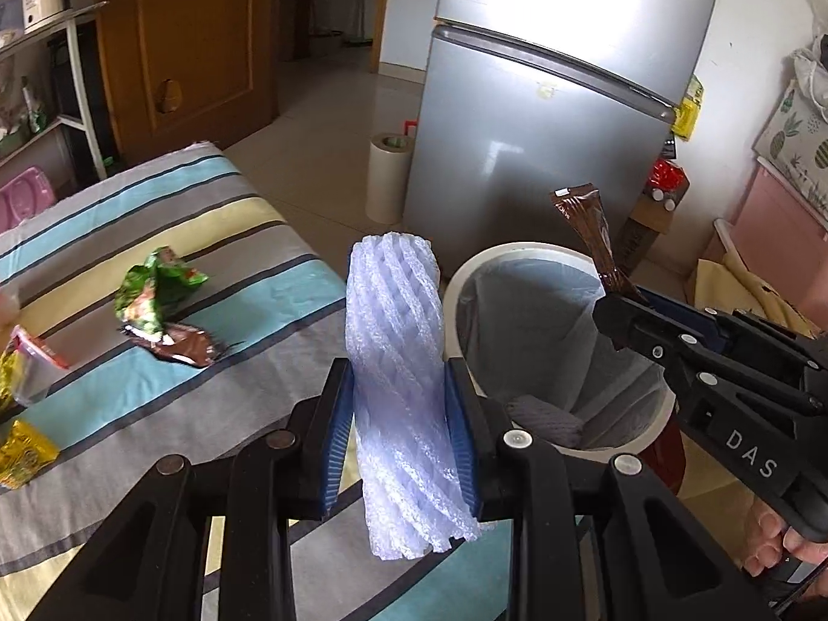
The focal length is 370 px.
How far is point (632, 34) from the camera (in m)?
0.433
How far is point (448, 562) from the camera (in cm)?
13.7
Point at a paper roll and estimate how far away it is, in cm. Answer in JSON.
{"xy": [387, 176], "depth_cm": 101.1}
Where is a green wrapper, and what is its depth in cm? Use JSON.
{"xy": [158, 288], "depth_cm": 18.9}
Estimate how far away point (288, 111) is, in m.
1.710
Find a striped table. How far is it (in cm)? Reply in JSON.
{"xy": [133, 424], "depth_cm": 15.9}
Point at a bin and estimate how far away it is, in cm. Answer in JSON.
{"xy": [454, 297], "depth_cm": 31.6}
